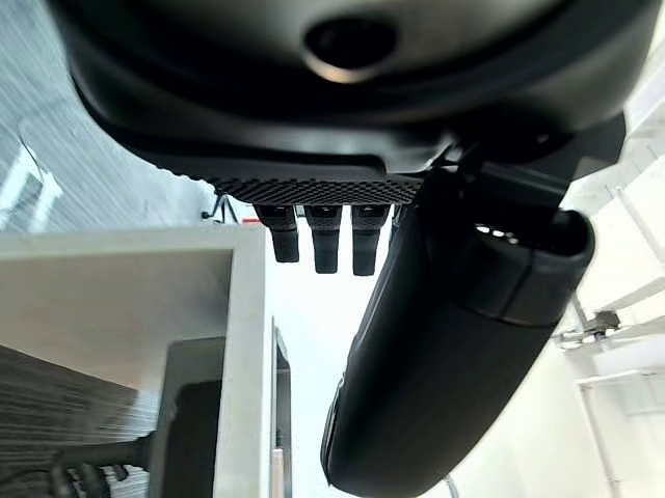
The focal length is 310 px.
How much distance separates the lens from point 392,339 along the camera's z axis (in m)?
0.067

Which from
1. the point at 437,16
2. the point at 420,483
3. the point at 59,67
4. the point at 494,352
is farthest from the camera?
the point at 59,67

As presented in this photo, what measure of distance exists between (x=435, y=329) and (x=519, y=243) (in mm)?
21

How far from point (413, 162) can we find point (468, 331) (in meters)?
0.034

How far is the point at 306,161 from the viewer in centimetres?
6.1

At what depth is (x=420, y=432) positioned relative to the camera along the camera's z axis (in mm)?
74

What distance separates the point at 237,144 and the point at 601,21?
0.059 meters

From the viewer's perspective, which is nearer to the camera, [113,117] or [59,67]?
[113,117]

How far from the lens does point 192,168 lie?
68mm

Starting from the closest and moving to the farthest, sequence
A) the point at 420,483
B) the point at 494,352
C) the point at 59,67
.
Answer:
the point at 494,352, the point at 420,483, the point at 59,67

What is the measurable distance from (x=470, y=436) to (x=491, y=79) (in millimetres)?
74

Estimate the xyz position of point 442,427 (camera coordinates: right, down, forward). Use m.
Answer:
(0.022, 0.039, 0.073)

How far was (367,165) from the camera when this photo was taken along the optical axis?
0.061 meters

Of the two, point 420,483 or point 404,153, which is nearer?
point 404,153

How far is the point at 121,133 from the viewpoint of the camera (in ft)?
0.201

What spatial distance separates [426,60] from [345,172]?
0.025 m

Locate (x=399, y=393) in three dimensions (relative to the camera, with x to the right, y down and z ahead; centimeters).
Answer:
(1.1, 2.9, 7.0)

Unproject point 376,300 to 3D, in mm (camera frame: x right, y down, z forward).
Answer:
(7, 9, 72)

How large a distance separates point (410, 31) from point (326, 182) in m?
0.036

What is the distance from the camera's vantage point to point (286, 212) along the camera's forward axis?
0.430ft

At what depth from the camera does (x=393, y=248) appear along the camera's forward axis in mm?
68

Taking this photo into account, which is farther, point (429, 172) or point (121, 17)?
point (429, 172)

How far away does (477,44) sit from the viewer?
0.044 m
